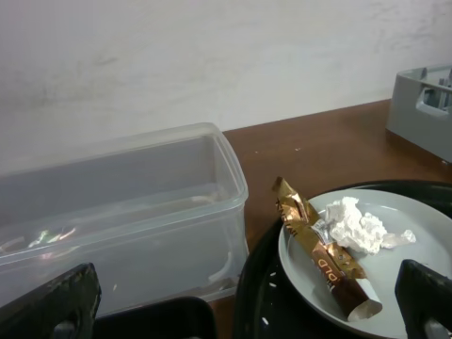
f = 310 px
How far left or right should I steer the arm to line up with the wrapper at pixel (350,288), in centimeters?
right by 8.5 cm
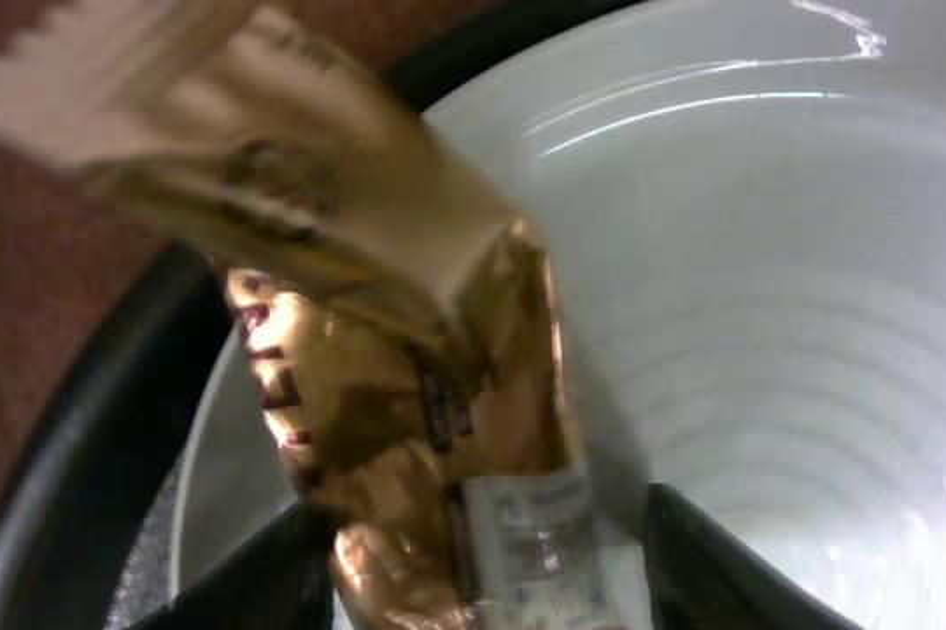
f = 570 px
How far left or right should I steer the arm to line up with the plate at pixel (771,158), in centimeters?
right by 4.5 cm
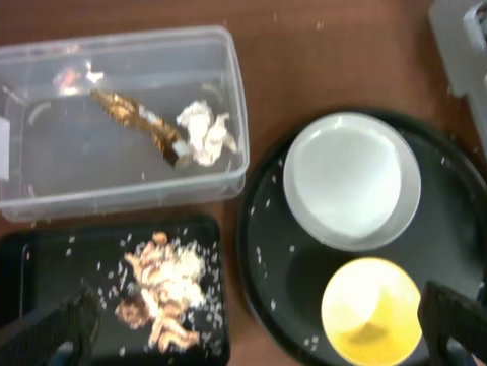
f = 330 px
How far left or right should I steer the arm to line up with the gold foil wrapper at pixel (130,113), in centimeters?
left by 17.8 cm
